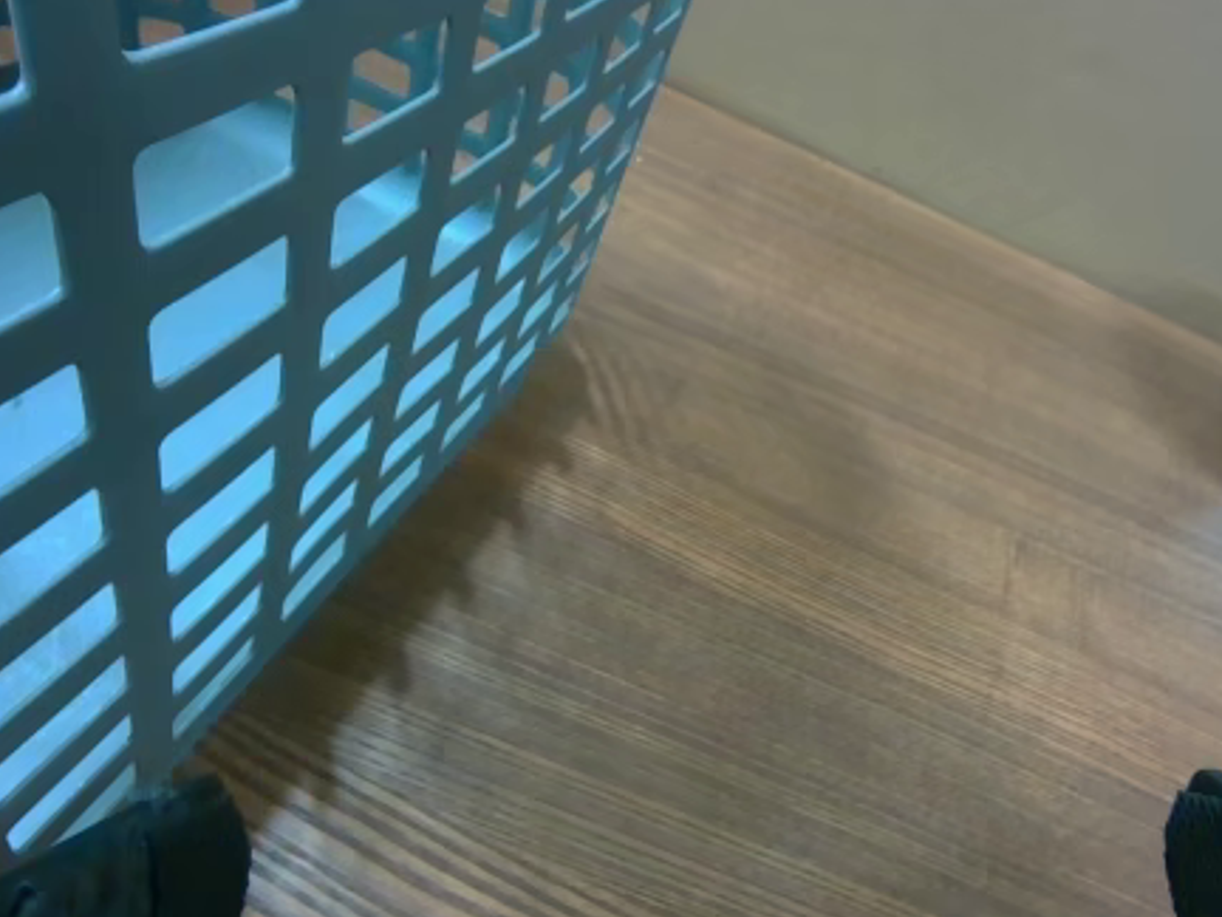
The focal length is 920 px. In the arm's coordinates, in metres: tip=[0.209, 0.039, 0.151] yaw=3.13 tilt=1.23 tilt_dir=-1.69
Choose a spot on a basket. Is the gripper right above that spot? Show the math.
Basket: pixel (108, 476)
Spot straight below the gripper: below the picture
Offset right in the picture ≈ -0.079 m
Offset up in the picture ≈ 0.043 m
Picture right, in the arm's axes = (cos(yaw), sin(yaw)) = (cos(3.13), sin(3.13)) = (-1.000, 0.012)
Picture up, in the arm's axes = (-sin(yaw), cos(yaw)) = (-0.012, -1.000)
Move = offset right · picture right + offset up · picture up = -0.079 · (-1.000, 0.012) + 0.043 · (-0.012, -1.000) = (0.078, -0.044) m
Target = tip + move = (0.209, 0.039) + (0.078, -0.044) = (0.287, -0.005) m
Distance to move = √(0.078² + (-0.044)²) = 0.090 m
Lined up (within 0.02 m)? 0.090 ≥ 0.02, so no
